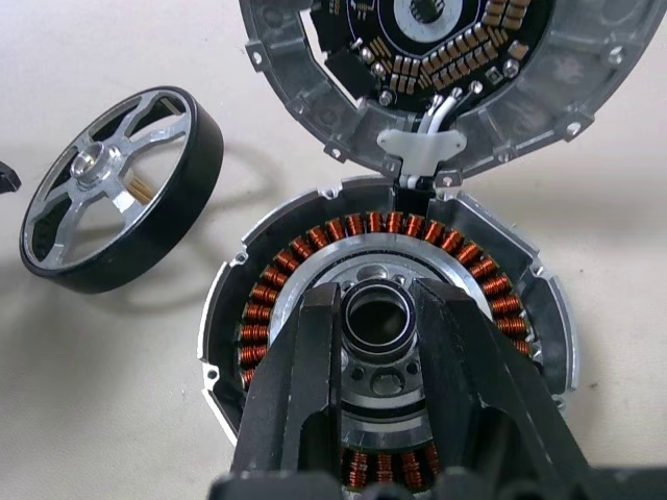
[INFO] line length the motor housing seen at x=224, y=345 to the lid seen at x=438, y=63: 93mm
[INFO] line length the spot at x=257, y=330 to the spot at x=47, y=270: 80mm
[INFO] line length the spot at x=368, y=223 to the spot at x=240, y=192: 84mm
